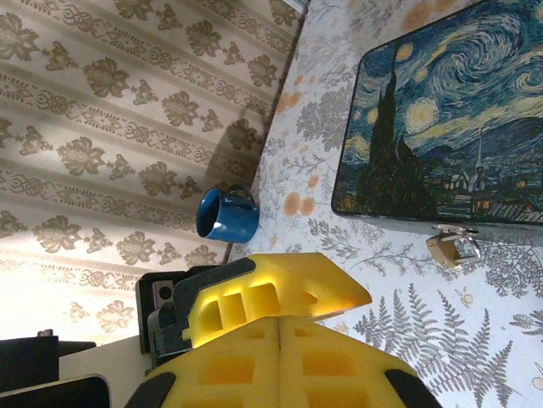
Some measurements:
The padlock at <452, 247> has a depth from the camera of 29.0 cm.
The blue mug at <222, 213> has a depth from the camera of 55.6 cm.
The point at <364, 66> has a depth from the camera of 34.9 cm.
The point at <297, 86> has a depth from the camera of 61.6 cm.
